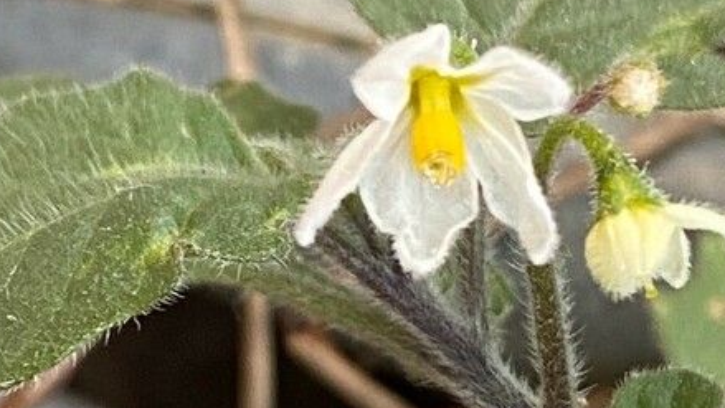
[request] The white flower at (445,147) less wide than 2.4 cm? Write 1 for yes and 0 for no.
[reply] 1
[request] How much is the distance from the branching flower stalk at (486,382) to the white flower at (445,147), in centimetres?
[reply] about 1.3 cm
[request] From where this photo was taken, how far away is the white flower at (445,147), in centimetres?
[reply] about 8.6 cm
[request] Camera distance of the flower petal at (509,179), in centimetres?
[reply] about 8.6 cm
